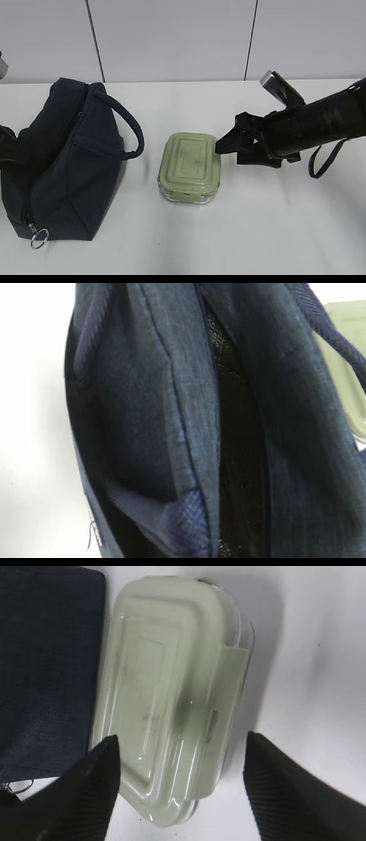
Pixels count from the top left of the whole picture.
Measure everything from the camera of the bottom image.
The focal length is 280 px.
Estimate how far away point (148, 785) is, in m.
0.177
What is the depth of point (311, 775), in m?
0.085
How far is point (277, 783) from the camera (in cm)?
8.5
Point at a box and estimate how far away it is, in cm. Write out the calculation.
Location: (166, 692)
Endpoints: (139, 812), (195, 578)
Span in the image = √((195 − 139)² + (812 − 578)²) = 241 px
True span ≈ 15.1 cm
Depth = focal length × true span ÷ span in the image = 280 × 15.1 ÷ 241 = 17.5 cm
